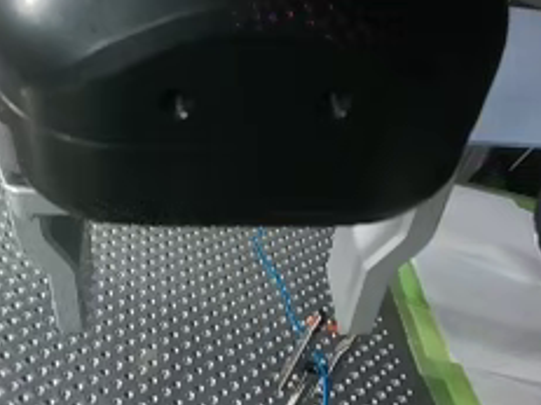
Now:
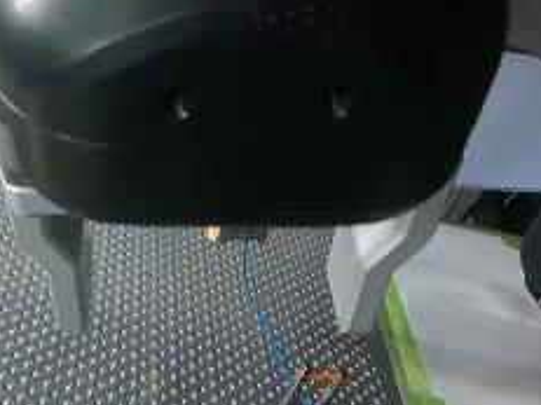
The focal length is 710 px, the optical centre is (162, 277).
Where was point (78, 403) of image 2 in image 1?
[59, 369]
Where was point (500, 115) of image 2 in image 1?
[510, 70]
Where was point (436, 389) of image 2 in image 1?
[453, 354]
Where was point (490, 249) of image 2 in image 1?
[503, 211]
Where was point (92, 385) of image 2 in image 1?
[75, 349]
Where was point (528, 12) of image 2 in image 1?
out of view
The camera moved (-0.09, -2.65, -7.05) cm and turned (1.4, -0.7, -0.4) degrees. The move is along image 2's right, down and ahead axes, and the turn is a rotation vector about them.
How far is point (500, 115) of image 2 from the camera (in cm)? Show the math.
In image 1: (510, 70)
Lens distortion: small
Corrected for the turn = (510, 70) rotated by (-1.4, 0.7, 0.4) degrees = (520, 90)
Shift in y = 90 - 115 = -25 px
Pixels from centre = 90 - 277 = -187 px
Depth = (focal length × move down - pixels from centre × move ahead) / shift = (710 × (-2.65) - (-187) × (-7.05)) / (-25) = (-1881.5 - 1318.35) / (-25) = -3199.85 / (-25) = 128.0 cm
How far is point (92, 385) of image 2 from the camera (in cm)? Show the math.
In image 1: (75, 349)
Lens distortion: small
Corrected for the turn = (75, 349) rotated by (-1.4, 0.7, 0.4) degrees = (83, 366)
Shift in y = 366 - 385 = -19 px
Pixels from centre = 366 - 277 = 89 px
Depth = (focal length × move down - pixels from centre × move ahead) / shift = (710 × (-2.65) - 89 × (-7.05)) / (-19) = (-1881.5 - (-627.45)) / (-19) = -1254.05 / (-19) = 66.0 cm
